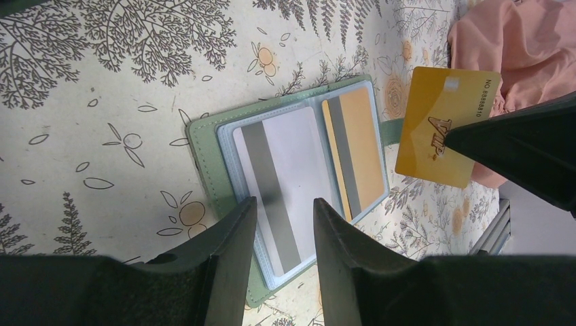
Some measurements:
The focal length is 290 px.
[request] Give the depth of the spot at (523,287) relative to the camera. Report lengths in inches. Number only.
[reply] 1.2
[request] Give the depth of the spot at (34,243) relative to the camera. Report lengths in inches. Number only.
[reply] 3.9
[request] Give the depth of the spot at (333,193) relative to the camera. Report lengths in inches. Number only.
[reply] 7.6
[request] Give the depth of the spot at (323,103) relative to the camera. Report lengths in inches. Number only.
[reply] 7.2
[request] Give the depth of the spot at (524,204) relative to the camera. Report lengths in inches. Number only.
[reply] 23.1
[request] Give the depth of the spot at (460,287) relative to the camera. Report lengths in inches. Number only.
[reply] 1.2
